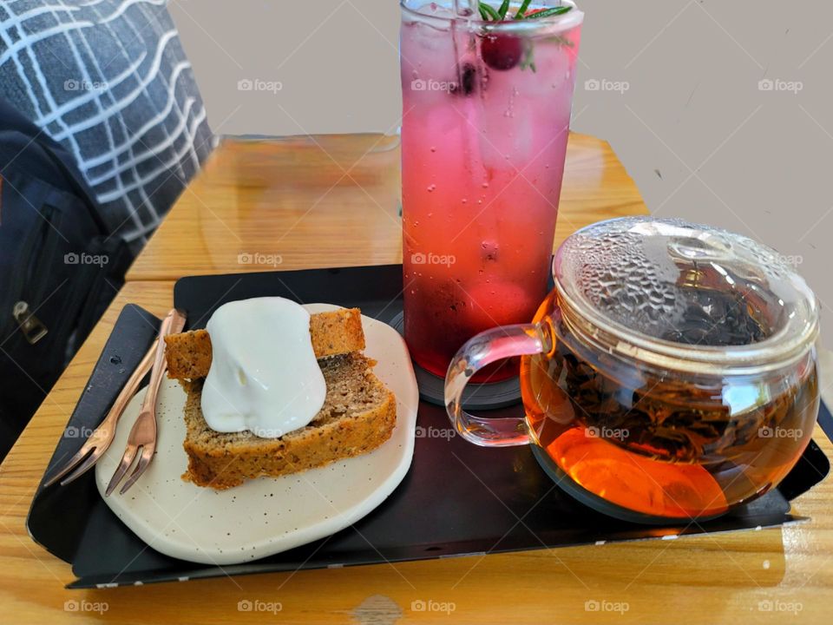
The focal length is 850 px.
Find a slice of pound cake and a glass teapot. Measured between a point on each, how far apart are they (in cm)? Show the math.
Slice of pound cake: at (300, 447), depth ≈ 39.6 cm
Glass teapot: at (659, 371), depth ≈ 33.8 cm
Offset across the image ≈ 15.5 cm
Depth offset = 39.6 - 33.8 = 5.8 cm
Straight-line distance = √(offset across the image² + depth offset²) = √(15.5² + 5.8²) = 16.5 cm
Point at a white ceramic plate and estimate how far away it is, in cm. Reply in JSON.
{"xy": [262, 499], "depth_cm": 38.9}
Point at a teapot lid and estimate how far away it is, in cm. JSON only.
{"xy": [685, 294], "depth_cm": 36.5}
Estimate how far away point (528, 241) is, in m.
0.432
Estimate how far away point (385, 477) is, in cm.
39.2
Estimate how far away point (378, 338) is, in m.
0.481
